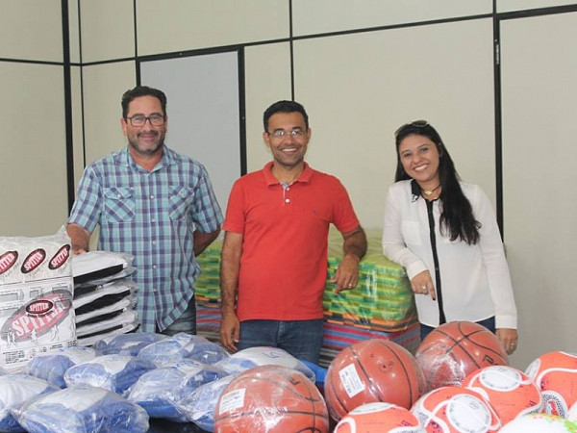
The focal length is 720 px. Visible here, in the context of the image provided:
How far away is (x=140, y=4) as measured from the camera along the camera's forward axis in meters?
5.79

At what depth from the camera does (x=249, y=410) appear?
5.73 feet

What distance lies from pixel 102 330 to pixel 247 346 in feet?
2.58

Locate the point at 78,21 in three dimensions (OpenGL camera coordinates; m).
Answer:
(-1.79, 1.66, -6.18)

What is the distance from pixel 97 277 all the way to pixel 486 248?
164 centimetres

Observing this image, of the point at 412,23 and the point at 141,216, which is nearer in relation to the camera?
the point at 141,216

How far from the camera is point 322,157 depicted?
494 cm

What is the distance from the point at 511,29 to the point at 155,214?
7.54 ft

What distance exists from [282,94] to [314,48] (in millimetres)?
407

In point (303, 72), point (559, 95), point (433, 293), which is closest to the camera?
point (433, 293)

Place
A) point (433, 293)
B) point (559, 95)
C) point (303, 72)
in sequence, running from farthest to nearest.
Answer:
point (303, 72) → point (559, 95) → point (433, 293)

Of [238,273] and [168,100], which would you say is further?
[168,100]

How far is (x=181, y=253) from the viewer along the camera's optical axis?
3.50m

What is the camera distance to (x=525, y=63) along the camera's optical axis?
13.5ft

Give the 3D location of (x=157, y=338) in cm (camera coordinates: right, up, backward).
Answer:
(-49, -46, -273)

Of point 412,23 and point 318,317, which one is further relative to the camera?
point 412,23

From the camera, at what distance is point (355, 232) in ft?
11.7

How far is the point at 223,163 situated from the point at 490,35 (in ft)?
7.08

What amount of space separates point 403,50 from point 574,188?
4.40 feet

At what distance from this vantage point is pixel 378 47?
464cm

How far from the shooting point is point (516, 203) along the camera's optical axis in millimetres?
4184

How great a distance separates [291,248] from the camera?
3.34 metres

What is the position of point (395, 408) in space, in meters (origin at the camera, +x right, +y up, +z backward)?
(0.24, -0.43, -1.63)
